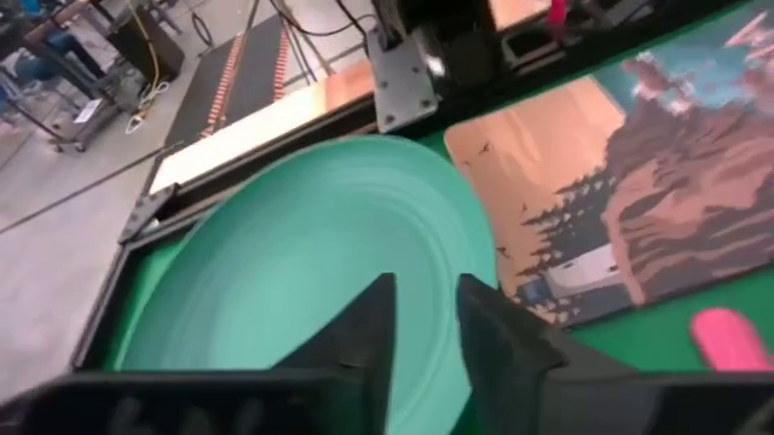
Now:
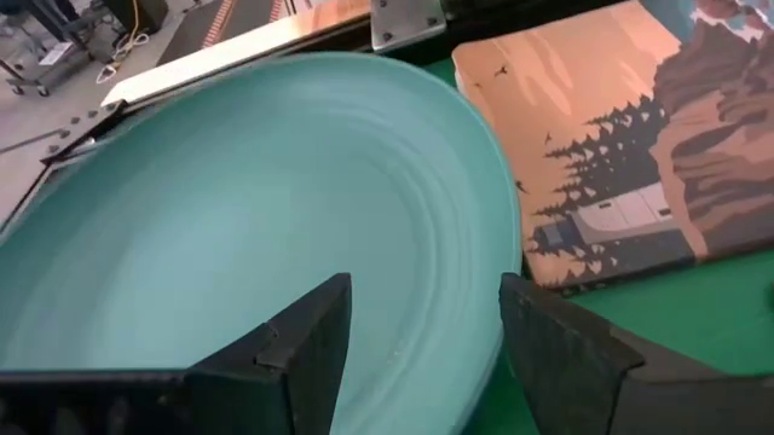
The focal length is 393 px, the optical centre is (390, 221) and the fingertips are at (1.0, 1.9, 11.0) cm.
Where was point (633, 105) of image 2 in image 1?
[589, 176]
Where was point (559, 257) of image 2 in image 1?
[536, 310]
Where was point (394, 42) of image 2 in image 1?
[396, 124]
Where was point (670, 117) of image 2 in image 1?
[617, 185]
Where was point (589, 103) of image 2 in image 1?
[555, 175]
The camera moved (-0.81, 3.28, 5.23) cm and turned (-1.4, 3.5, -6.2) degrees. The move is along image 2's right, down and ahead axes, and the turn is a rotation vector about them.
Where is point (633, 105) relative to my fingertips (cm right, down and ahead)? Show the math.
Same point in image 1: (589, 176)
Lens distortion: small
With the camera's turn undone = (589, 176) rotated by (1.4, -3.5, 6.2) degrees = (564, 188)
Disparity in y = 188 − 105 = 83 px
Pixels from centre = 188 − 221 = -33 px
Depth = (focal length × move down − pixels from centre × move ahead) ÷ disparity = (393 × 3.28 − (-33) × 5.23) ÷ 83 = (1289.04 − (-172.59)) ÷ 83 = 1461.63 ÷ 83 = 17.6 cm
Right of the camera = (x − centre x) × depth ÷ focal length = (633 − 390) × 17.6 ÷ 393 = 10.9 cm
Down from the camera = (y − centre y) × depth ÷ focal length = (105 − 221) × 17.6 ÷ 393 = -5.2 cm
From the fingertips = (right, down, depth) − fingertips = (10.9, -5.2, 17.6) − (1.0, 1.9, 11.0) = (9.9, -7.1, 6.6) cm
Between the fingers? no
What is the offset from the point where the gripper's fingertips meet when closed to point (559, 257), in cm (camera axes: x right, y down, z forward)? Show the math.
Same point in image 1: (536, 310)
Lens distortion: small
With the camera's turn undone = (536, 310) rotated by (1.4, -3.5, 6.2) degrees = (499, 312)
Disparity in x = 499 − 559 = -60 px
Pixels from centre = 499 − 390 = 109 px
Depth = (focal length × move right − pixels from centre × move ahead) ÷ disparity = (393 × (-0.81) − 109 × 5.23) ÷ (-60) = (-318.33 − 570.07) ÷ (-60) = -888.4 ÷ (-60) = 14.8 cm
Right of the camera = (x − centre x) × depth ÷ focal length = (559 − 390) × 14.8 ÷ 393 = 6.4 cm
Down from the camera = (y − centre y) × depth ÷ focal length = (257 − 221) × 14.8 ÷ 393 = 1.4 cm
From the fingertips = (right, down, depth) − fingertips = (6.4, 1.4, 14.8) − (1.0, 1.9, 11.0) = (5.4, -0.5, 3.8) cm
Between the fingers? no
